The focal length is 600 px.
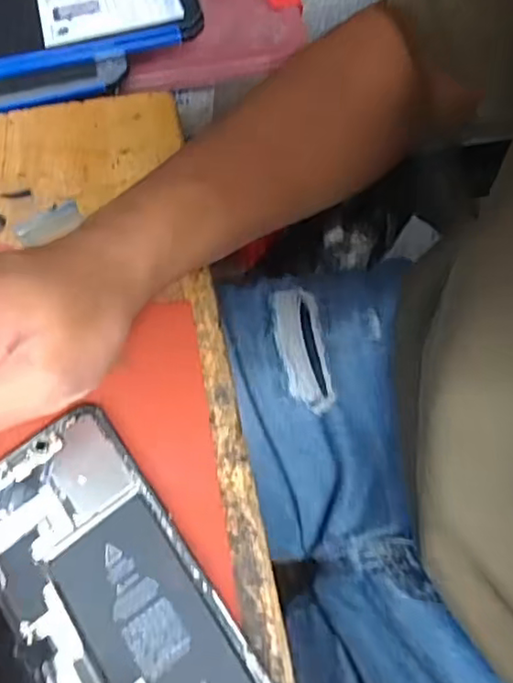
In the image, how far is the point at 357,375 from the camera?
0.474m

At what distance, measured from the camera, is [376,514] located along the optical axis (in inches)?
17.78

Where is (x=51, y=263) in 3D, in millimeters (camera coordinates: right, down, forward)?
(-85, -33, 234)

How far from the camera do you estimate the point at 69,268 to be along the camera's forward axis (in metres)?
0.237

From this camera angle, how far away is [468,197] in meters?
0.856

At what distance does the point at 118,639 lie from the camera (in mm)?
265

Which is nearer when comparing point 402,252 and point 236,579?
point 236,579

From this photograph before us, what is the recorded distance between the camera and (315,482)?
0.470 metres

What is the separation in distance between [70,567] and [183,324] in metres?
0.120

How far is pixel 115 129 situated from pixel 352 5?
0.310m

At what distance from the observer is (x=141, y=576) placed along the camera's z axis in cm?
27.1

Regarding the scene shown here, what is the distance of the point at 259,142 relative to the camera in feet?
1.007

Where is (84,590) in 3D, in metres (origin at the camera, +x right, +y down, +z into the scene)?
(-0.074, 0.097, 0.267)

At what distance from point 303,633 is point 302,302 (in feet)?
0.741

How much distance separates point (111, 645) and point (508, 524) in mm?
203

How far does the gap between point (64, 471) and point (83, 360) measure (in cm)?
7.3

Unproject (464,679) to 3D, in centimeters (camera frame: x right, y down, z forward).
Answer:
(10.9, 18.0, 42.7)

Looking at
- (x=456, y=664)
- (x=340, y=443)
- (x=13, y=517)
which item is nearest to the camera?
(x=13, y=517)

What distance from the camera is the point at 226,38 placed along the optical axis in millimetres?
429

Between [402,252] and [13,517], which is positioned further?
[402,252]

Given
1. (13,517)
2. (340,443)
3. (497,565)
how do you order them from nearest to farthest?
1. (13,517)
2. (497,565)
3. (340,443)

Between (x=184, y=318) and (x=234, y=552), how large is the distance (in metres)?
0.107

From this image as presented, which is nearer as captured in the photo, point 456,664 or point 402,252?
point 456,664
